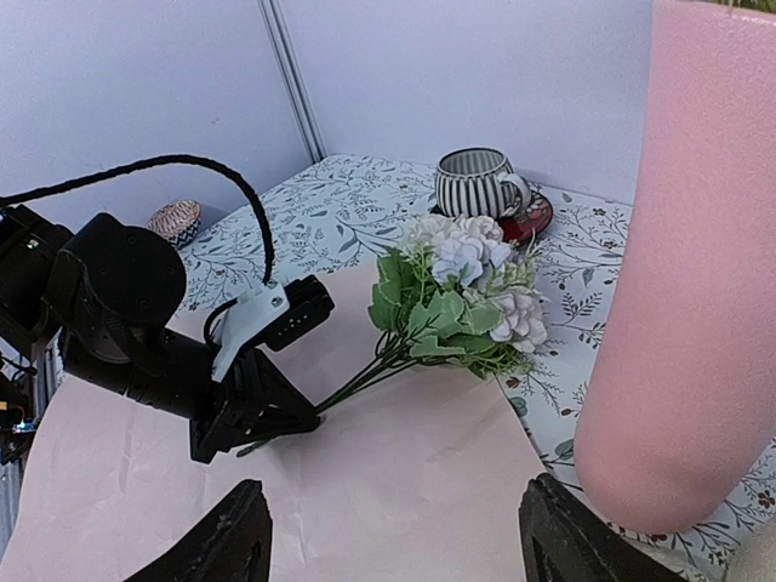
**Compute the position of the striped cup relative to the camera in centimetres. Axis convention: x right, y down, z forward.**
(10.0, -12.1, 45.1)

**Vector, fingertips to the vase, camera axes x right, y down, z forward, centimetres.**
(11.4, 0.0, 3.9)

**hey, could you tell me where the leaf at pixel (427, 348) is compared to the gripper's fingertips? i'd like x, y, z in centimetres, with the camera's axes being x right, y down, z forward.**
(2.8, -0.6, 22.7)

